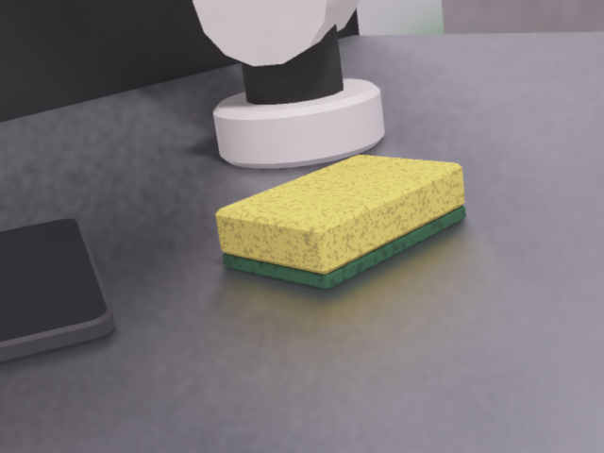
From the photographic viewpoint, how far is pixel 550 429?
0.25m

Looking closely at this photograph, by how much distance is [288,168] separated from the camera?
56.3cm

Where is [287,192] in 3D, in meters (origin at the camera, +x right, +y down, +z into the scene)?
(-0.006, -0.015, 0.413)

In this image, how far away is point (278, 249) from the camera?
0.38 metres

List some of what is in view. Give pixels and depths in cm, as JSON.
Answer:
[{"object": "sponge", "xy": [341, 219], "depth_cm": 36.8}]

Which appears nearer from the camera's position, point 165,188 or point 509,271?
point 509,271

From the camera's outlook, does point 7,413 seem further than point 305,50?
No

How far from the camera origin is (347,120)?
0.56m

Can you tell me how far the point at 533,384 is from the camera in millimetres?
275

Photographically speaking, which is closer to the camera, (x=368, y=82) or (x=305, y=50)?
(x=305, y=50)

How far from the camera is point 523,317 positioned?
32.0 centimetres

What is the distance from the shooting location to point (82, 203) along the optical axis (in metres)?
0.55

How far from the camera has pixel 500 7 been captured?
4729 millimetres

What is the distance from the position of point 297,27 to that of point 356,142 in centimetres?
7.7

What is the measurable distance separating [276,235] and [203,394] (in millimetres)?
96

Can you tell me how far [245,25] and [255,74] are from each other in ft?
0.12

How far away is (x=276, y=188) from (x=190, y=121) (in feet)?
1.14

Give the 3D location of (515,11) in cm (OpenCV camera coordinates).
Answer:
(104.4, -104.9, 461.8)
